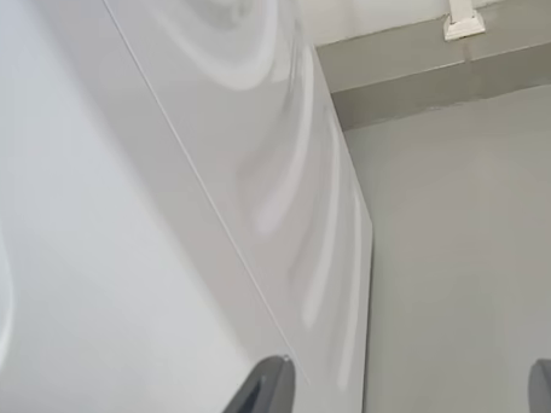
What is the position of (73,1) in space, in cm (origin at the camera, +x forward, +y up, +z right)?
(28.0, 8.5, -8.3)

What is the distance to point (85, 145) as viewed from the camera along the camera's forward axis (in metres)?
0.285

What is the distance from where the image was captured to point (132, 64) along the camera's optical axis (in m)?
0.309

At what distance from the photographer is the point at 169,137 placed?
32.8cm

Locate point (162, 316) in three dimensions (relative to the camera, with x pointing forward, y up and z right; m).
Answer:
(0.339, -0.061, -0.061)

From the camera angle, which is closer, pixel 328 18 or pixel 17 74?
pixel 17 74

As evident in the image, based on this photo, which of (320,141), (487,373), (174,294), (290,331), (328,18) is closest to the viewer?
(174,294)

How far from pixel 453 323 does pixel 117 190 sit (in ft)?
1.382

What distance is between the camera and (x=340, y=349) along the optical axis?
0.527 metres

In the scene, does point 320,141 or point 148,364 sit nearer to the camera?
point 148,364

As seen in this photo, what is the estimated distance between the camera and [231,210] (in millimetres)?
379

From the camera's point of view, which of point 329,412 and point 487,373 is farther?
point 487,373

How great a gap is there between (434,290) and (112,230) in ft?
1.435

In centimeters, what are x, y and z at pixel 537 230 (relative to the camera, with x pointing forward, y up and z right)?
(66.8, -2.6, 31.0)

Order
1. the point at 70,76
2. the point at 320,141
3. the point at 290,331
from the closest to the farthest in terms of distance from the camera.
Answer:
the point at 70,76 < the point at 290,331 < the point at 320,141

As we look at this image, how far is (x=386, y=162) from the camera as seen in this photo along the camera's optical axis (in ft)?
3.043

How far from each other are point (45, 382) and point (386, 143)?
2.297 ft

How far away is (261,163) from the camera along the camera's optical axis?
439 millimetres

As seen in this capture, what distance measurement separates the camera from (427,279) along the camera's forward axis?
2.207 ft

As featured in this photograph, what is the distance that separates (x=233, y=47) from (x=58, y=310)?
0.209 metres

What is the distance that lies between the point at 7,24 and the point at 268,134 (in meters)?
0.231

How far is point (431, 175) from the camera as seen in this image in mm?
853

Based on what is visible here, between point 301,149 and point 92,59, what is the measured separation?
0.276 m
